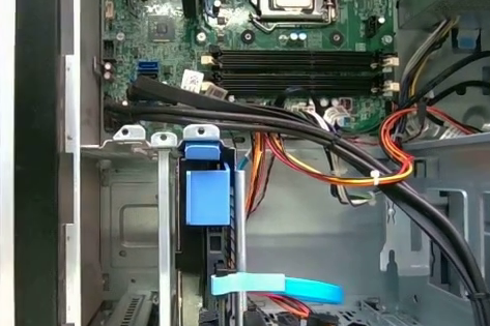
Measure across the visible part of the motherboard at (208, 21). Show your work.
Physical size ~ 24.3 cm
Endpoints: (104, 21), (393, 21)
Apparent size = 393 - 104 = 289 px
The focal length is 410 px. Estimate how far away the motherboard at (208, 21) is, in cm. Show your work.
Depth = focal length * physical size / apparent size = 410 * 24.3 / 289 = 34.5 cm
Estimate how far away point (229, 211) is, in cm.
19.8
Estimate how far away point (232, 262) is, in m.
0.20
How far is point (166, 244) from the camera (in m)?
0.20
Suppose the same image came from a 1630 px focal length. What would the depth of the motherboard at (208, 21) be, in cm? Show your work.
Depth = focal length * physical size / apparent size = 1630 * 24.3 / 289 = 137.1 cm
